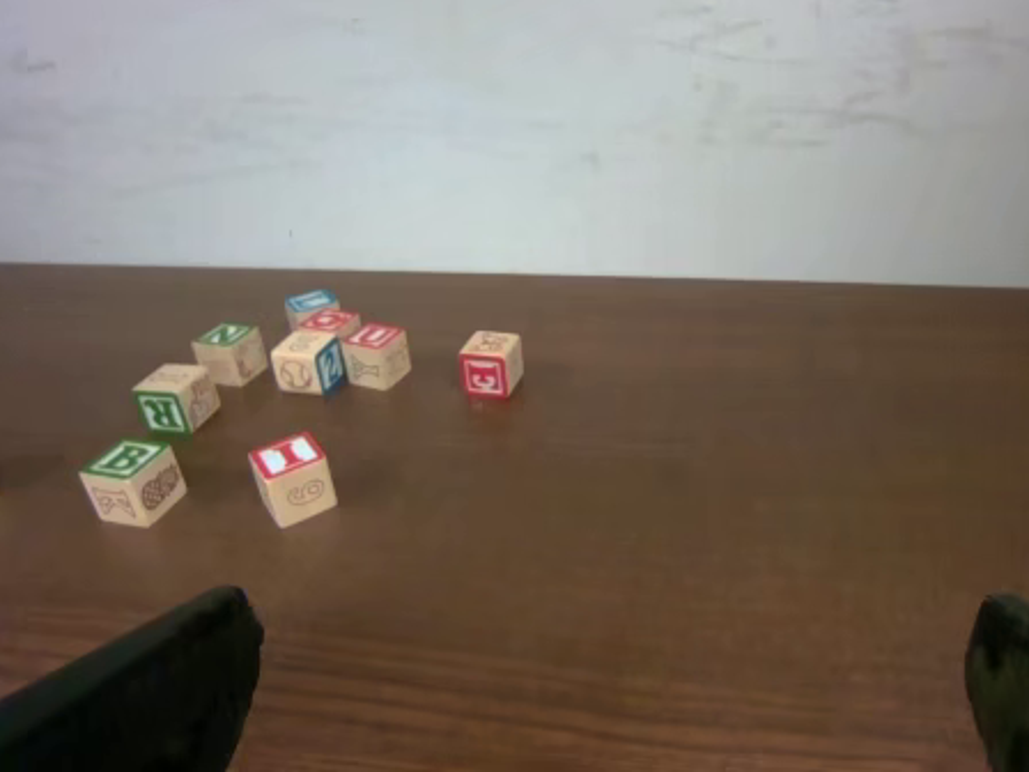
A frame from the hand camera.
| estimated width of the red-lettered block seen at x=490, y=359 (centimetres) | 4 |
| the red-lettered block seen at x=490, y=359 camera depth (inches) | 18 |
